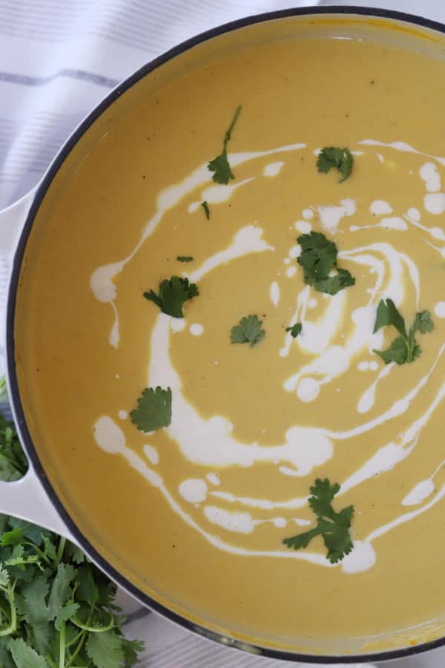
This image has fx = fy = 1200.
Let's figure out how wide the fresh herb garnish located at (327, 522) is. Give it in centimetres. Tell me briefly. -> Just about 3.3 centimetres.
